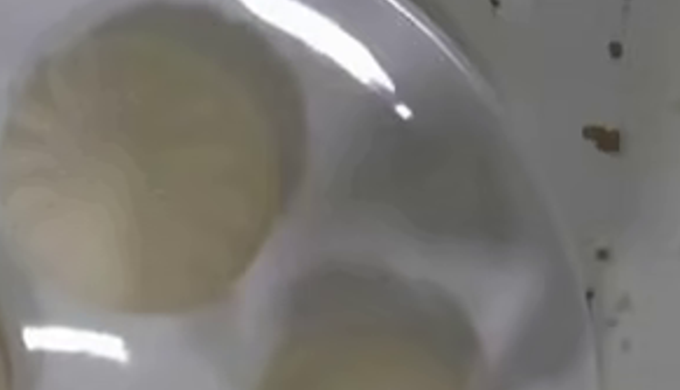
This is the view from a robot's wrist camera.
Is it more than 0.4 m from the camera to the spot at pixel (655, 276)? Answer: no
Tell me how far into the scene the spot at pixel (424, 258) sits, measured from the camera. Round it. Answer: 0.25 m
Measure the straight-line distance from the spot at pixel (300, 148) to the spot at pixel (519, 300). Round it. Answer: 0.09 m
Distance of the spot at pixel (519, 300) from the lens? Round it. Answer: 0.25 m
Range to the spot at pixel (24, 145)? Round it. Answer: 0.22 m
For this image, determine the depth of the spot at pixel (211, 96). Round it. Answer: 0.23 m
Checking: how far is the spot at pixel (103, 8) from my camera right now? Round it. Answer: 0.24 m
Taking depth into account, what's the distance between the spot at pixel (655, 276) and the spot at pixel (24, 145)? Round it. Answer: 0.21 m
